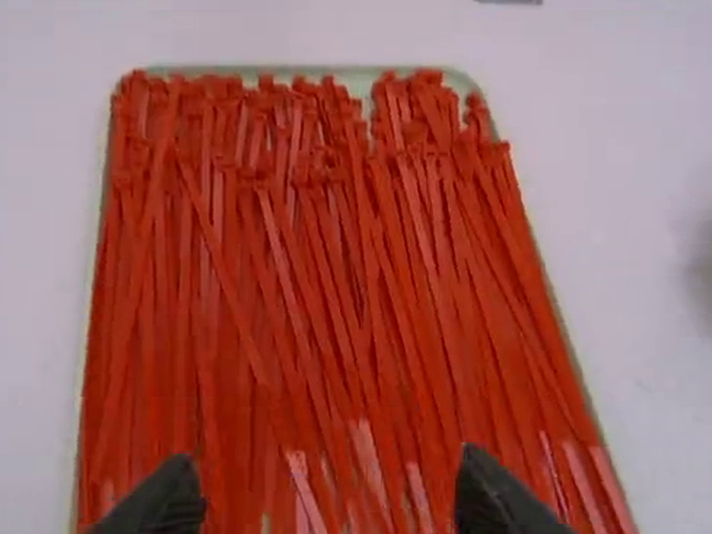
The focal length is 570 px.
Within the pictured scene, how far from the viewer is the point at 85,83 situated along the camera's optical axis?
1.266 ft

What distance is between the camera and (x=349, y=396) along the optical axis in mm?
291

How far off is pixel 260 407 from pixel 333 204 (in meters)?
0.134

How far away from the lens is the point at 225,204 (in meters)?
0.338

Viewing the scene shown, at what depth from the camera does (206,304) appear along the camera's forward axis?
305 mm

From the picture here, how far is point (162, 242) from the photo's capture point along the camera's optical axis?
12.43 inches

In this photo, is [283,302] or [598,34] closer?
[283,302]

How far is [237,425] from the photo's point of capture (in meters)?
0.274

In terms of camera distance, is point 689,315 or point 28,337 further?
point 689,315

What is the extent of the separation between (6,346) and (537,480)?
27.8 centimetres

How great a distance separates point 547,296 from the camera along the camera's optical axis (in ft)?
1.117

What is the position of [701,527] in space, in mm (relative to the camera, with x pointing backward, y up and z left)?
(-294, -132, -174)

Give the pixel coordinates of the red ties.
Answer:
[312, 296]

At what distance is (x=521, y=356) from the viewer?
32.1cm

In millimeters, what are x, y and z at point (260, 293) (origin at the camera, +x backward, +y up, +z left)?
(-315, -15, 53)

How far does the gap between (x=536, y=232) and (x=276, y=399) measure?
203mm

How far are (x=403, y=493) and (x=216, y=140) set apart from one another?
0.238 m

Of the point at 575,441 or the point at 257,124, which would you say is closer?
the point at 575,441
